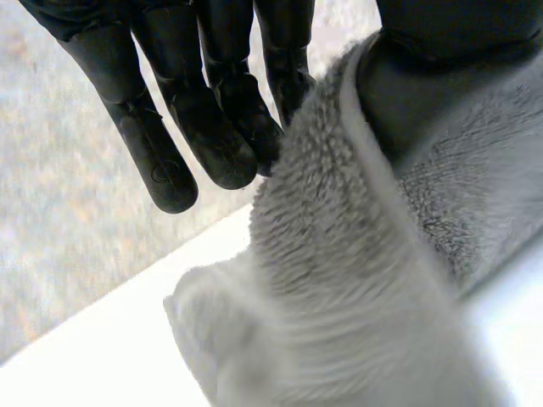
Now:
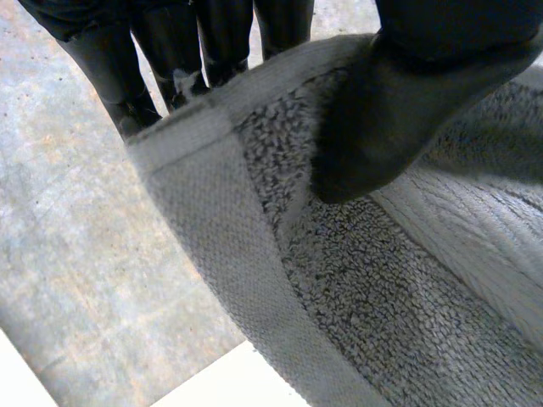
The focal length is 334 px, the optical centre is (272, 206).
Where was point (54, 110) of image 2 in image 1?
out of view
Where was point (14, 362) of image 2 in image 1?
out of view
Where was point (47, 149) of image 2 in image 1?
out of view
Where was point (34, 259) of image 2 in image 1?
out of view
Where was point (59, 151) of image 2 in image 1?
out of view
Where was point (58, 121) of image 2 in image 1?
out of view
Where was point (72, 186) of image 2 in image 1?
out of view
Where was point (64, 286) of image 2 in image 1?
out of view
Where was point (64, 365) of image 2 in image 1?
out of view
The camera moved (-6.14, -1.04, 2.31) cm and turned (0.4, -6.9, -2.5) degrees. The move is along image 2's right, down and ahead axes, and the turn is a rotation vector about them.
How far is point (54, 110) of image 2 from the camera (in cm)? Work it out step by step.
In image 1: out of view, so can't triangulate
Depth ≈ 50.8 cm
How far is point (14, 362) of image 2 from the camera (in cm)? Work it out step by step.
In image 1: out of view, so can't triangulate
Depth ≈ 45.3 cm
